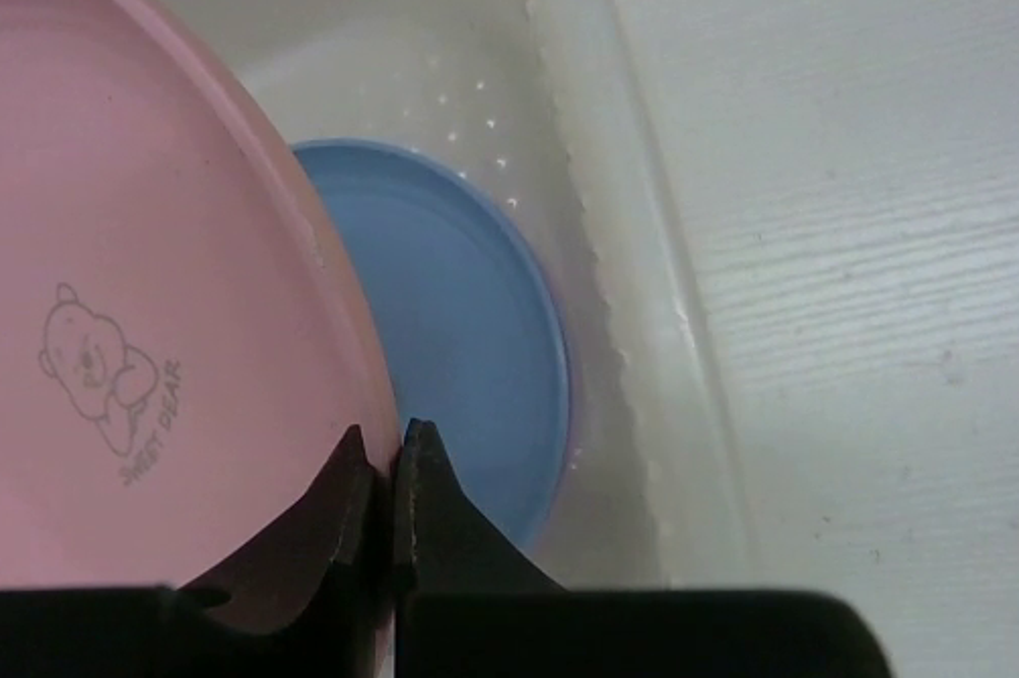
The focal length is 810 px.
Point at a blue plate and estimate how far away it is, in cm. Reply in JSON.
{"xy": [461, 333], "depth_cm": 30.7}
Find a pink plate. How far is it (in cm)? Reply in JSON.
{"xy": [37, 270], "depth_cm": 19.1}
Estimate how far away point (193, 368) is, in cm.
17.5
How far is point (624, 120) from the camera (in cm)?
17.0
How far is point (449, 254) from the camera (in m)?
0.308
